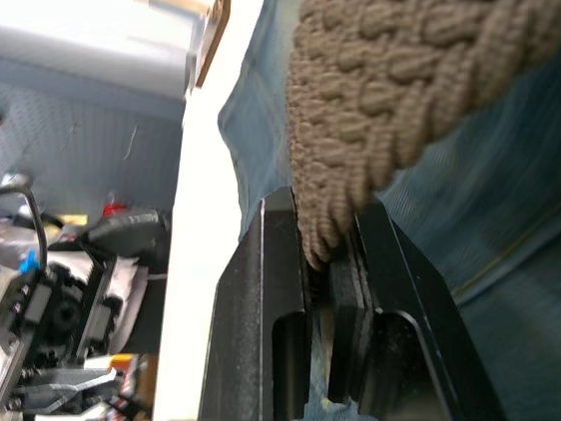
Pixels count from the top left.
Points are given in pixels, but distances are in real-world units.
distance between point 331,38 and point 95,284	197 millimeters
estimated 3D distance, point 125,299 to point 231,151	211 millimeters
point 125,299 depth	228 millimeters
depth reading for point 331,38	66 millimeters
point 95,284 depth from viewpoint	213 millimeters
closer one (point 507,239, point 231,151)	point 507,239
